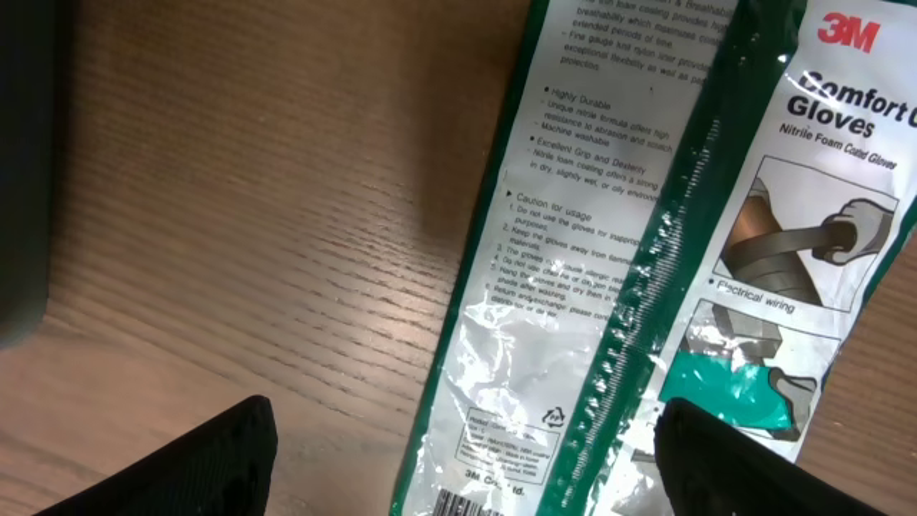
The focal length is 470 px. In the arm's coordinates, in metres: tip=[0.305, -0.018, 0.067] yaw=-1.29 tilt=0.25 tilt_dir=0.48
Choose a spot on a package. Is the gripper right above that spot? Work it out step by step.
Package: at (695, 215)
Going straight down, the gripper lands at: (470, 316)
Gap right in the picture ≈ 0.070 m
Gap up in the picture ≈ 0.037 m
Picture right, in the arm's axes = (cos(yaw), sin(yaw)) = (cos(-1.29), sin(-1.29)) = (0.277, -0.961)
Picture up, in the arm's axes = (-sin(yaw), cos(yaw)) = (0.961, 0.277)
Move = gap right · picture right + gap up · picture up = 0.070 · (0.277, -0.961) + 0.037 · (0.961, 0.277) = (0.055, -0.057) m
New position = tip + move = (0.305, -0.018) + (0.055, -0.057) = (0.360, -0.075) m
Length of the move = √(0.055² + (-0.057)²) = 0.079 m
Lined up (within 0.02 m)? 0.079 ≥ 0.02, so no
